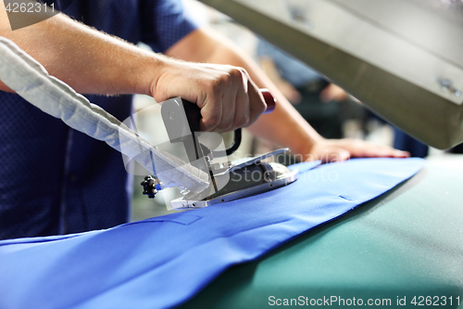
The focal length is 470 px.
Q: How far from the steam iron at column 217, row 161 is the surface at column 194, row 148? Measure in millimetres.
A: approx. 55 millimetres
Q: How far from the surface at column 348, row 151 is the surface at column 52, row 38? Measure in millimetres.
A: approx. 505 millimetres
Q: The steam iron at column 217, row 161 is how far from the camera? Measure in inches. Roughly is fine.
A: approx. 21 inches
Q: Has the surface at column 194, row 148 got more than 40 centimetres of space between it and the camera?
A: yes
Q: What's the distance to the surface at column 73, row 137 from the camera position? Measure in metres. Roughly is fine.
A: approx. 0.68 metres
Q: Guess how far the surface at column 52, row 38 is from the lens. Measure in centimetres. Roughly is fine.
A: approx. 45 centimetres
